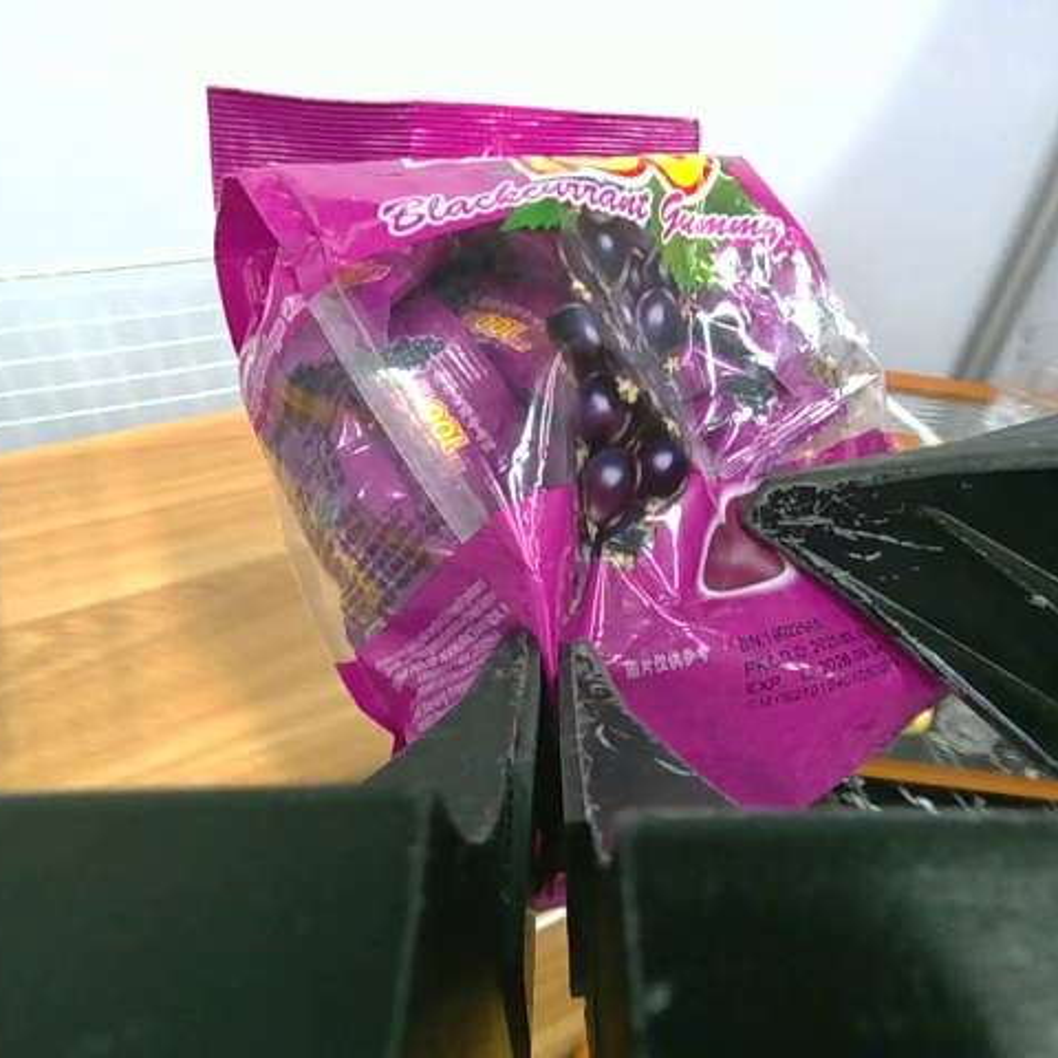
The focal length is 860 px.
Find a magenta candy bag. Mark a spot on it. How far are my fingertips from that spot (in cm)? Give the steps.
Where the fingertips would meet: at (558, 648), depth ≈ 14.9 cm
Magenta candy bag: at (530, 373), depth ≈ 13.9 cm
Ahead = object depth - fingertip depth = 13.9 - 14.9 = -1.0 cm
Right of the fingertips ≈ -0.4 cm
Down from the fingertips ≈ -4.6 cm
Distance = sqrt(ahead^2 + right^2 + down^2) = sqrt((-1.0)^2 + (-0.4)^2 + (-4.6)^2) = 4.7 cm
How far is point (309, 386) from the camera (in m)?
0.139
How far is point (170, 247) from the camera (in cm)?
47.1
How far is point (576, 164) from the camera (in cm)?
16.0
